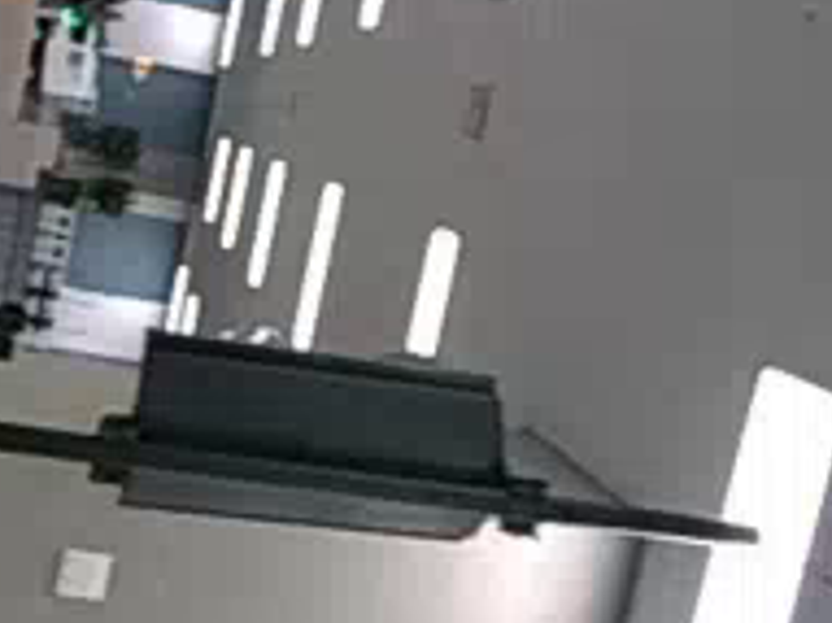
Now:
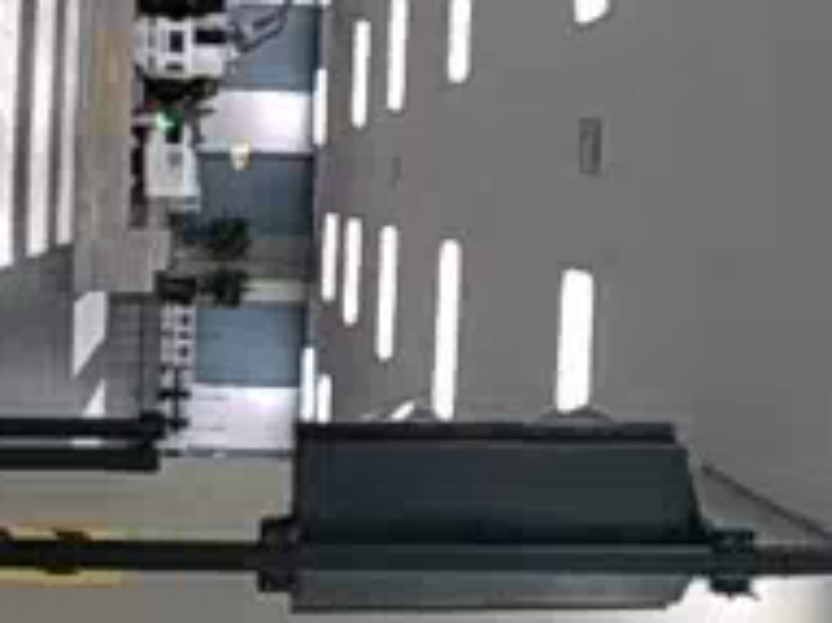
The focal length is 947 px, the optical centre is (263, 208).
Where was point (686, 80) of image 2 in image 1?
[575, 66]
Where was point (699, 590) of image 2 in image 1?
[490, 528]
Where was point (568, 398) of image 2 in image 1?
[417, 346]
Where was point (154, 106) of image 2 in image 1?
[62, 1]
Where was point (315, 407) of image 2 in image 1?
[180, 322]
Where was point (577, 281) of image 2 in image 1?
[444, 239]
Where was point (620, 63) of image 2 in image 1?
[523, 37]
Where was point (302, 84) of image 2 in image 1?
[216, 5]
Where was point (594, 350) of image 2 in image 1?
[449, 305]
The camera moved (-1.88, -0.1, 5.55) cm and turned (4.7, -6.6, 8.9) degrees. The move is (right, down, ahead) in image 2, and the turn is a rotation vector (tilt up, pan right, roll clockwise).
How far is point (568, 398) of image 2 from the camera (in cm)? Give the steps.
Same point in image 1: (417, 346)
Lens distortion: small
Corrected for the turn = (417, 346) rotated by (-4.7, 6.6, -8.9) degrees = (561, 396)
Parallax in x = 561 - 568 = -7 px, too small to triangulate
Depth ~ 430.0 cm
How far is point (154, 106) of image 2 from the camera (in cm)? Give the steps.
Same point in image 1: (62, 1)
Lens distortion: small
Corrected for the turn = (62, 1) rotated by (-4.7, 6.6, -8.9) degrees = (153, 108)
Parallax in y = 108 - 106 = 2 px, too small to triangulate
Depth ~ 917.3 cm
